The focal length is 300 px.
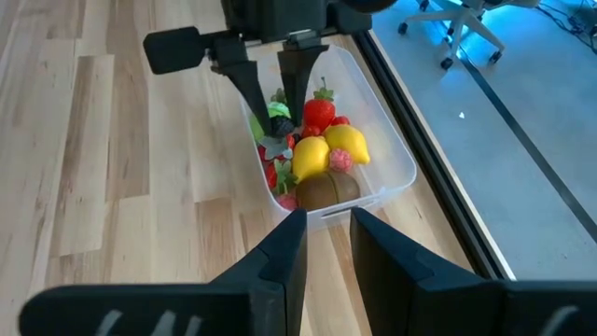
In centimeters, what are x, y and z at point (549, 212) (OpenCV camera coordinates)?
(114.6, 19.7, 139.5)

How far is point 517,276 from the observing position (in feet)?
3.967

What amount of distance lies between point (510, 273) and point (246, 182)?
0.294 meters

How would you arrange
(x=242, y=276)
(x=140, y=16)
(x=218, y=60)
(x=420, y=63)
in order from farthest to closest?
(x=420, y=63), (x=140, y=16), (x=218, y=60), (x=242, y=276)

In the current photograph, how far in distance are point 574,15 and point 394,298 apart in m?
3.259

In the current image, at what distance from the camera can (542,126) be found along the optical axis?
168.0 centimetres

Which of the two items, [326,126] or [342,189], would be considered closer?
[342,189]

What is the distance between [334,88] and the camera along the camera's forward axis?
39.4cm

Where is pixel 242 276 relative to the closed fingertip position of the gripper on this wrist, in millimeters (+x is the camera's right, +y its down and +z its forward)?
(-23, 3, -49)

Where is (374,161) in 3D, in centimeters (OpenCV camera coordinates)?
(8.5, -1.0, 36.2)

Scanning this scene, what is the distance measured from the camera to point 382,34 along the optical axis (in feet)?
6.353

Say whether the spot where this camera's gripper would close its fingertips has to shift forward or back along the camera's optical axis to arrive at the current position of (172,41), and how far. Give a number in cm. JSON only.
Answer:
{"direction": "forward", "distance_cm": 11.6}

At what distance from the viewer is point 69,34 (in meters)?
0.423

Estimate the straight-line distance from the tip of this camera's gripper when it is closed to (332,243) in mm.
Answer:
216

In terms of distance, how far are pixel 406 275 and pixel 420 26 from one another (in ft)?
7.645

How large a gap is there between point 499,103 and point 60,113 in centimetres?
200.5

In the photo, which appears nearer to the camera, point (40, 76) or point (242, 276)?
point (242, 276)

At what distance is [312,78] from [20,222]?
358 millimetres

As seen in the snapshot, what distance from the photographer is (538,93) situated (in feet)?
5.980

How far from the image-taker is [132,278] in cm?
27.6

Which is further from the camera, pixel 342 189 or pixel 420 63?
pixel 420 63

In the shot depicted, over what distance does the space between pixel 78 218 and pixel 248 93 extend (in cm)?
21.3

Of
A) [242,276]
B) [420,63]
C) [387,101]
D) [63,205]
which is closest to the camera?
[242,276]

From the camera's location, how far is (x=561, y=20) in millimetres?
2272

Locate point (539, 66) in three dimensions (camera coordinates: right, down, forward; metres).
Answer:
(1.544, -0.675, 1.960)

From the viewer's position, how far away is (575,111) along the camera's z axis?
1780 mm

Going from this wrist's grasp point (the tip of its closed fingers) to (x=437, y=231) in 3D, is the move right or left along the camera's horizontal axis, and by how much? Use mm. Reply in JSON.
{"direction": "right", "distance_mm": 141}
